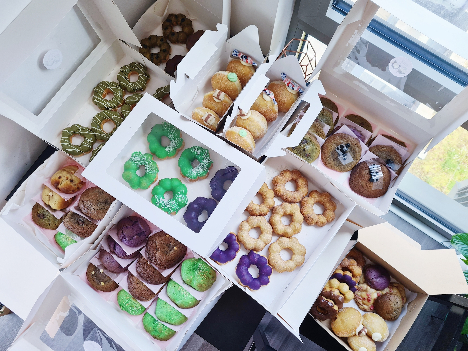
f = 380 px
* **the chocolate cookie near [164, 250] distance to camera:** 82 cm.
* **the purple ube glazed donut near [247, 274] est. width:** 8 cm.
* **the chocolate cookie near [164, 250] span across:** 8 cm.
* **breadth of the green glazed mochi donut near [135, 166]:** 7 cm.
* **the purple ube glazed donut near [247, 274] depth:** 81 cm.
